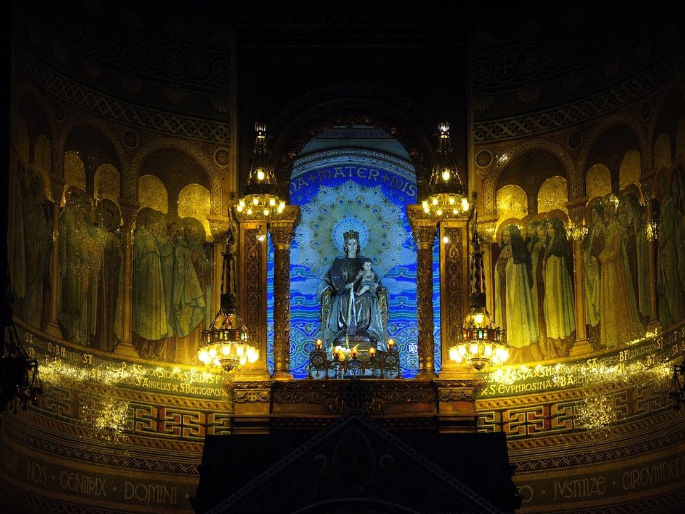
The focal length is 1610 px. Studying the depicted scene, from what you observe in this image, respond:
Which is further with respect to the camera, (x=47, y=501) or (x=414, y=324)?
(x=414, y=324)

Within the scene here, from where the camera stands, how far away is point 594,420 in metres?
26.7

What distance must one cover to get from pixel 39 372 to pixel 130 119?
17.3 feet

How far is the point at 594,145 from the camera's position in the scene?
91.1ft

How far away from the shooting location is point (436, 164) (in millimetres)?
28118

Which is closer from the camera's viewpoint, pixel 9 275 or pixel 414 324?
pixel 9 275

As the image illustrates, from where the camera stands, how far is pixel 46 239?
85.3 ft

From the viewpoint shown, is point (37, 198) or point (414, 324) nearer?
point (37, 198)

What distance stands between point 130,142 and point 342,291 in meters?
4.81

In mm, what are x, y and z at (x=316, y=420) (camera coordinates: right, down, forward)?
(-432, 2764, 27190)

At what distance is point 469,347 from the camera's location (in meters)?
26.7

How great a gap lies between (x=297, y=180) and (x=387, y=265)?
2.44 m

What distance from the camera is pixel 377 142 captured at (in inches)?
1247

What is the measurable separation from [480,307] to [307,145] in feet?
20.4

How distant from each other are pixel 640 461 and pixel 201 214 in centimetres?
880

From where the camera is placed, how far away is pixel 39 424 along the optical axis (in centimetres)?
2497

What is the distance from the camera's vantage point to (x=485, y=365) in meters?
26.8

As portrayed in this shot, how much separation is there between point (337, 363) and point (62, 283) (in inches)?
193

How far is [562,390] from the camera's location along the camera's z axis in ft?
89.5

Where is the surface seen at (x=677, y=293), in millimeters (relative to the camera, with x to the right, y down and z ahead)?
(5294, 570, 25415)

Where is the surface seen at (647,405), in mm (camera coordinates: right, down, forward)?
(4882, 2374, 25761)
